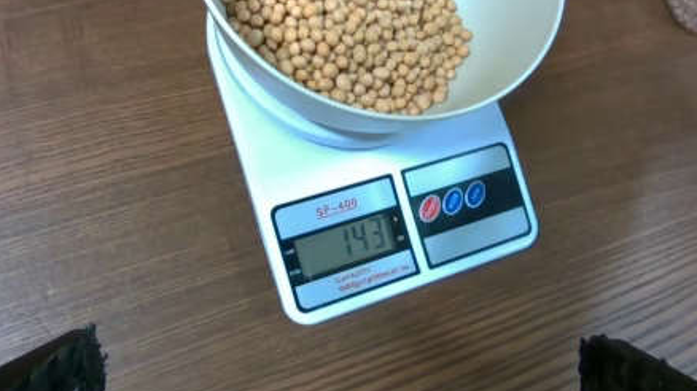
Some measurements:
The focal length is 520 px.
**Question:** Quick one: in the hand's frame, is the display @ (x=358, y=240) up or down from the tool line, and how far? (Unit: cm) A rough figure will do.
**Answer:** down: 8

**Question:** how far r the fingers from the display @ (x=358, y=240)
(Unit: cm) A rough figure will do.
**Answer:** 17

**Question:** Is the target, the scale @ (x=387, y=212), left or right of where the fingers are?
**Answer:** right

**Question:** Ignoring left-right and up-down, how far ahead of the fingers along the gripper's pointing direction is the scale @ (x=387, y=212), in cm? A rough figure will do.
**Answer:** 17

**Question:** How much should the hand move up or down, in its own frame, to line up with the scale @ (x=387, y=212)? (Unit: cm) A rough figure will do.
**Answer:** down: 6

